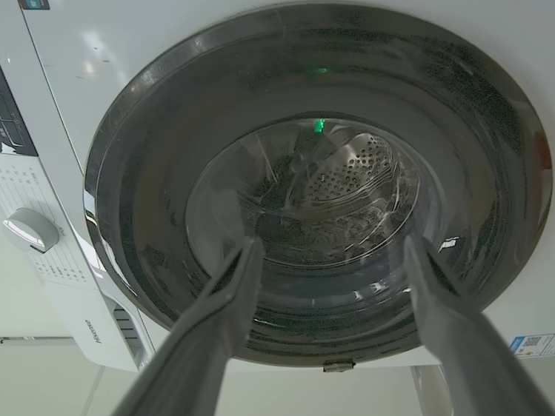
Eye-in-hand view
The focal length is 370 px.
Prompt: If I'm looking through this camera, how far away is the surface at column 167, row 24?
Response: Approx. 32.2 cm

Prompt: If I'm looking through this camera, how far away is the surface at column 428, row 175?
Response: Approx. 38.7 cm

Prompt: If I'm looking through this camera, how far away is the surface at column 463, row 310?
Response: Approx. 7.5 cm

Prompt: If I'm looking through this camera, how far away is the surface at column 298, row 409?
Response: Approx. 119.5 cm

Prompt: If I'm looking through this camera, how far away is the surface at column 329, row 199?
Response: Approx. 46.5 cm

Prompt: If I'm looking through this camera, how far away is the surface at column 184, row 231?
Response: Approx. 43.3 cm

